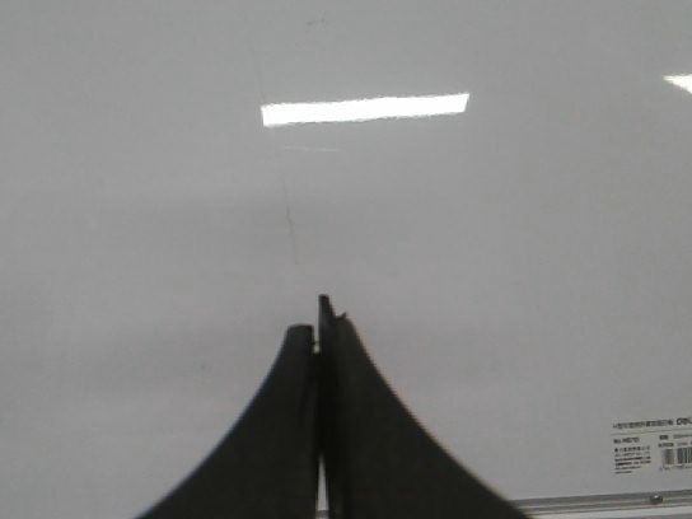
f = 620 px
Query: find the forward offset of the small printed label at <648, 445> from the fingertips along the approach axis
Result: The small printed label at <648, 445> is 0.165 meters ahead.
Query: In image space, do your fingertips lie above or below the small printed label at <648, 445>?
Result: In the frame, the fingertips are above the small printed label at <648, 445>.
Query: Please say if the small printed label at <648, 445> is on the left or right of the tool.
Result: Right, as far as I can tell.
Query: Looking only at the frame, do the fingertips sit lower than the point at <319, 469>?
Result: No.
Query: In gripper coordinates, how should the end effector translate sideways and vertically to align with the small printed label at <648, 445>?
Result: In the gripper's frame, pointing the fingers straight at the small printed label at <648, 445> calls for a shift of 0.170 meters right and 0.163 meters down.
